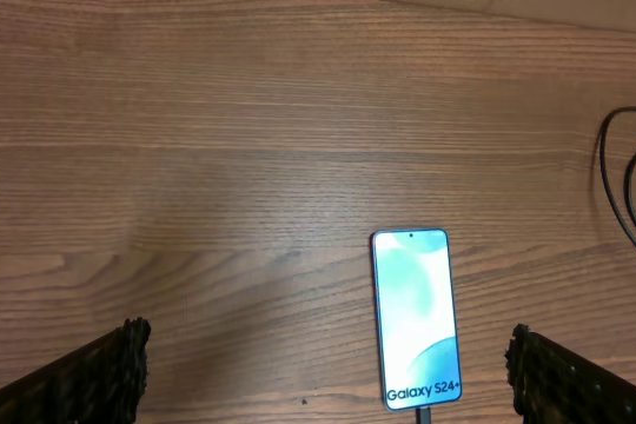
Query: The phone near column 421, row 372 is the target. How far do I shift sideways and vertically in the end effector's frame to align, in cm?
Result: right 8.0 centimeters / down 20.7 centimeters
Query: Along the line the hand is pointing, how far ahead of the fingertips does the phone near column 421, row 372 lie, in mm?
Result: 174 millimeters
